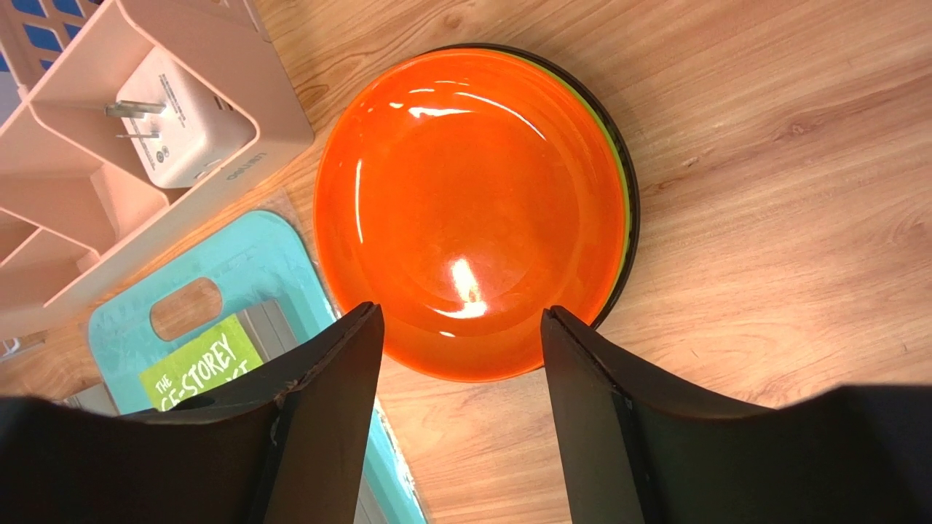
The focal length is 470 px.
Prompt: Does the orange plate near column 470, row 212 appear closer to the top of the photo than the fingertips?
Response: yes

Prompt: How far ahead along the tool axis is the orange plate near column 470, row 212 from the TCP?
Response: 0.08 metres

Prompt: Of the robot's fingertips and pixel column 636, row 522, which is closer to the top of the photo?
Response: the robot's fingertips

